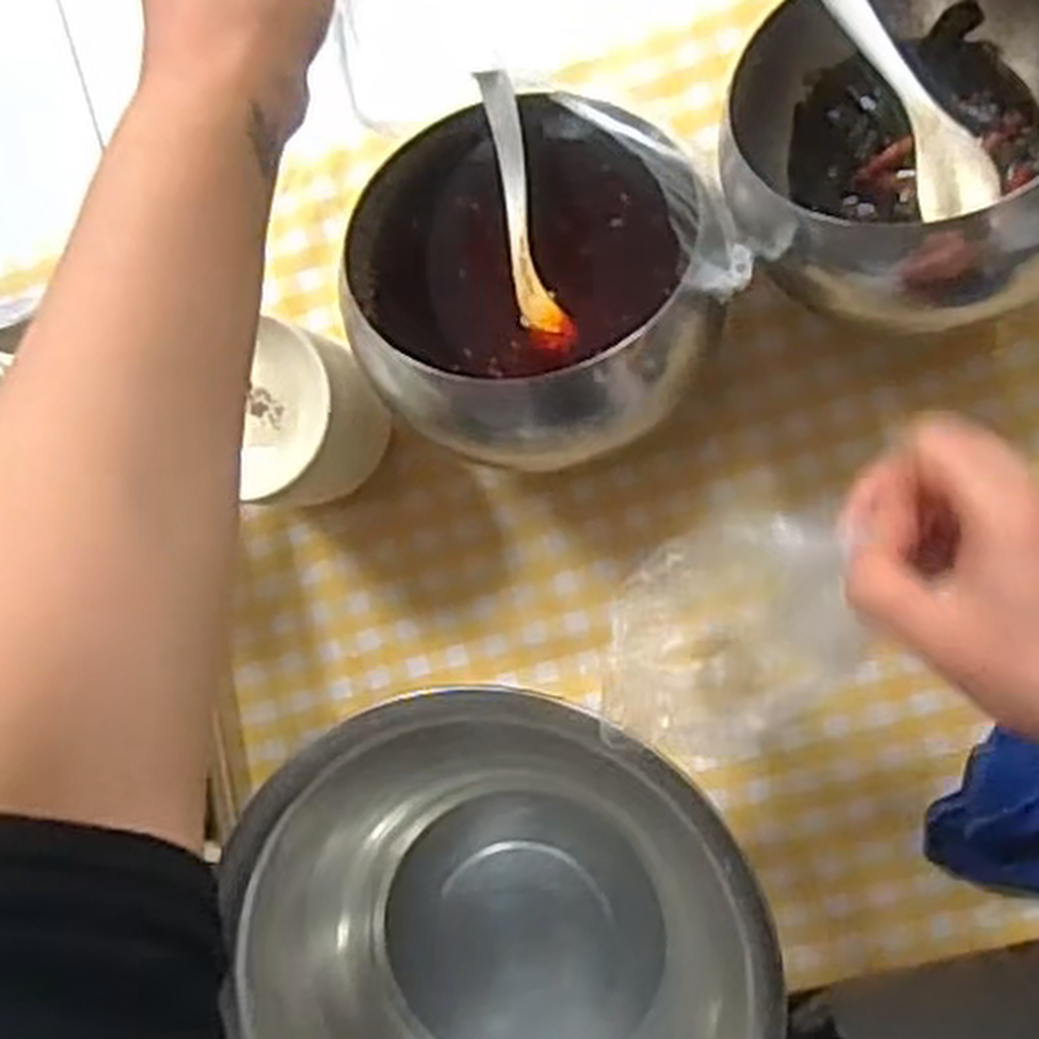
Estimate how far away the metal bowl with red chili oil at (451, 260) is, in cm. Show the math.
Edges: (340, 275), (752, 275)
True span: about 19.4 cm
Apparent span = 752 - 340 = 412 px
Focal length: about 1240 px
Depth = focal length * true span / apparent span = 1240 * 19.4 / 412 = 58.4 cm
